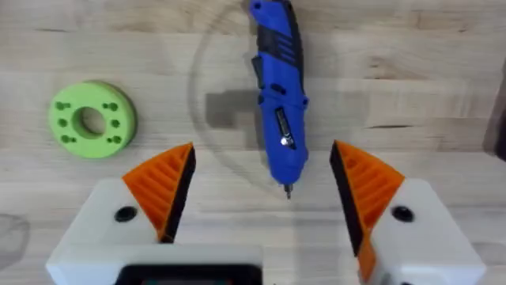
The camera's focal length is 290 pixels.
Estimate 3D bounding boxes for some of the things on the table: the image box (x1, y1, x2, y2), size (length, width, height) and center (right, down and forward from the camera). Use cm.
green plastic ring: [49, 82, 136, 158]; [9.2, 8.4, 2.2]; [-18.2, -2.7, 33.6] cm

